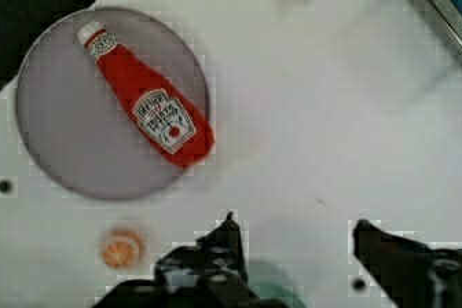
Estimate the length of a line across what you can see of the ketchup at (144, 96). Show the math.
Real size ≈ 20.5 cm
Edges: (79, 32), (204, 156)
Apparent size = √((204 - 79)² + (156 - 32)²) = 176 px
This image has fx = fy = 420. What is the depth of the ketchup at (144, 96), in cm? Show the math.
Depth = focal length · real size / apparent size = 420 · 20.5 / 176 = 48.9 cm
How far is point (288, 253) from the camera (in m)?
0.54
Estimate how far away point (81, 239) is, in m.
0.53
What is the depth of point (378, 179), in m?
0.54
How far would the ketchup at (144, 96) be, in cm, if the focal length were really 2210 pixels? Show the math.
Depth = focal length · real size / apparent size = 2210 · 20.5 / 176 = 257.4 cm
